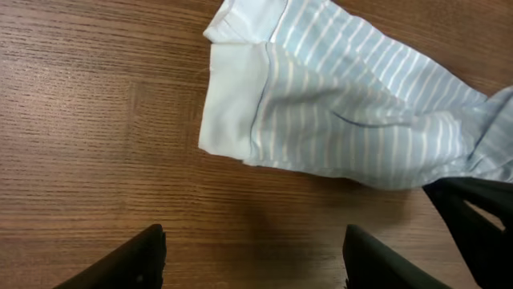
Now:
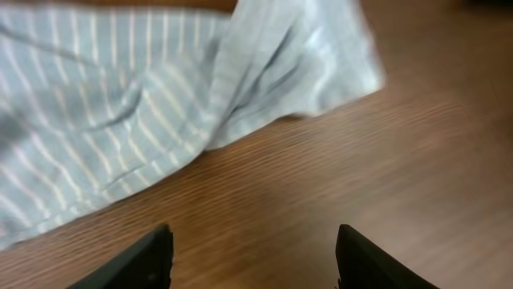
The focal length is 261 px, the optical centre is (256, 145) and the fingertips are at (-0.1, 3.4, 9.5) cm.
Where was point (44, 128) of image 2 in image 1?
[326, 105]
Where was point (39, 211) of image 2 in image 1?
[281, 153]
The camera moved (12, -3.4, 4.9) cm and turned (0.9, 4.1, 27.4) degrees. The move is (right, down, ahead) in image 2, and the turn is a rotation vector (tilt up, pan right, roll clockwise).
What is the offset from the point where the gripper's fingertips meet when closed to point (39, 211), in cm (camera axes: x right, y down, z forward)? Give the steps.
In image 1: (281, 153)
Lens distortion: small
Without the rotation = (281, 153) rotated by (-0.9, -4.1, -27.4) degrees = (265, 149)
Parallax in x = 265 − 39 = 226 px
Pixels from centre = 265 − 256 = 9 px
Depth = (focal length × move right − pixels from centre × move ahead) ÷ parallax = (261 × 12 − 9 × 4.9) ÷ 226 = (3132 − 44.1) ÷ 226 = 3087.9 ÷ 226 = 13.7 cm
Right of the camera ≈ -11.6 cm
Down from the camera ≈ 3.5 cm
Offset = (right, down, depth) − fingertips = (-11.6, 3.5, 13.7) − (-0.1, 3.4, 9.5) = (-11.5, 0.1, 4.2) cm
Would closing now pinch that exact spot? no
